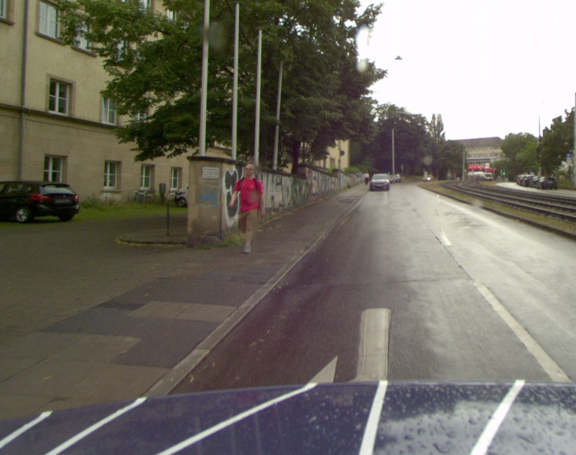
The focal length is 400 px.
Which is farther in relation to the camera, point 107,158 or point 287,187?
point 107,158

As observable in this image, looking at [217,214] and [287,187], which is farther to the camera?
[287,187]

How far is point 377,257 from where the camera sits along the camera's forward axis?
8.31 m

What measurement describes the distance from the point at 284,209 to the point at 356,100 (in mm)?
9700

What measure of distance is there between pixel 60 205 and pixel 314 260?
42.0ft

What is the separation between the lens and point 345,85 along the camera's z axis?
69.3ft

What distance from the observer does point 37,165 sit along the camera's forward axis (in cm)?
2283

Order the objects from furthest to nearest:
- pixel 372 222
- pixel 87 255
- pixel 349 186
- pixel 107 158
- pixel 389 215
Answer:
1. pixel 349 186
2. pixel 107 158
3. pixel 389 215
4. pixel 372 222
5. pixel 87 255

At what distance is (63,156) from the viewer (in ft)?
79.0

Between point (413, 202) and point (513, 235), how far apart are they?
1328 cm

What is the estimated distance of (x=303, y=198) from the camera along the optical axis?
57.7 feet

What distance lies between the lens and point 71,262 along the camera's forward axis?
9155 mm

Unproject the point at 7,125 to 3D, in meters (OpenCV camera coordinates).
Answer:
(-12.16, -4.79, 21.49)

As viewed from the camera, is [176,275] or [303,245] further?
[303,245]

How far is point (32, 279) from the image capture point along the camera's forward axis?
7806 millimetres

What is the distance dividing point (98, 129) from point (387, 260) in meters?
22.4

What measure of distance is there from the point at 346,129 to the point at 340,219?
840cm

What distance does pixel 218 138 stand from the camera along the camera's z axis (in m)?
16.0

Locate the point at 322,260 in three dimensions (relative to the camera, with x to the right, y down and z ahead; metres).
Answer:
(0.80, 0.66, 8.33)

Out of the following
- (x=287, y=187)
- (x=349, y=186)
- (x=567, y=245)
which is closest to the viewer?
(x=567, y=245)

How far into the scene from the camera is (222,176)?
363 inches

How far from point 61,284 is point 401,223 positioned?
945 cm

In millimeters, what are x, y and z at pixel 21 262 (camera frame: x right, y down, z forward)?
(-4866, 580, 9398)
